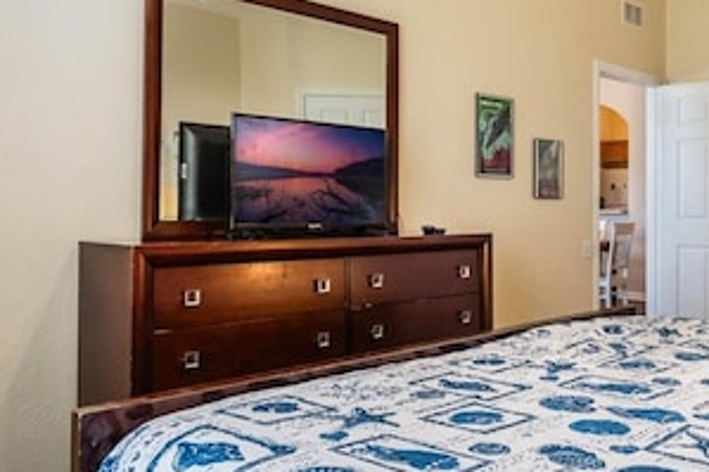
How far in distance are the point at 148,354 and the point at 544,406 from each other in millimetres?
1348

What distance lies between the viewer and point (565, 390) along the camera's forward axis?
5.21 feet

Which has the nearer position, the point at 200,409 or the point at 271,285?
the point at 200,409

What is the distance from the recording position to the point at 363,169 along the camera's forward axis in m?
3.33

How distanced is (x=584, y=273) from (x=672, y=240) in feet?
3.02

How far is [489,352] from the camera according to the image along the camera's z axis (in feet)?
6.52

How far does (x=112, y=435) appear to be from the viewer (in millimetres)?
1516

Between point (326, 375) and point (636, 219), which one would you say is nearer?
point (326, 375)

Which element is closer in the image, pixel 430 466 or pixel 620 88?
pixel 430 466

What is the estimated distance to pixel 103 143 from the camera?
2.77 m

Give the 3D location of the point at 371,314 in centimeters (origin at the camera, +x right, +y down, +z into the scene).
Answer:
(8, 29, 297)

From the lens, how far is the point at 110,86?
277cm

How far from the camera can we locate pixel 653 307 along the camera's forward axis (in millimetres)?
5333

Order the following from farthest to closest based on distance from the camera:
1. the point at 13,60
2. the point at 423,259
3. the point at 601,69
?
the point at 601,69, the point at 423,259, the point at 13,60

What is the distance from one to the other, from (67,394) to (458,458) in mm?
1942

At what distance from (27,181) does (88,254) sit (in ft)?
1.00

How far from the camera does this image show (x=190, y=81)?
292 centimetres

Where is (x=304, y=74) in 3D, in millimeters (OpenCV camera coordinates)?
(-204, -695, 3246)

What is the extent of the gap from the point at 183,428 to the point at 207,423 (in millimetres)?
39

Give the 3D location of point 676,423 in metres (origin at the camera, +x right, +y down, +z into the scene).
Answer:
(0.57, 0.33, 1.32)

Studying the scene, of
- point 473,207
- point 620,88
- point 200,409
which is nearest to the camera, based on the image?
point 200,409

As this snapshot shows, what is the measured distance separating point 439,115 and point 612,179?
216 inches

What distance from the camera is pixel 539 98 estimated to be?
4.43 m
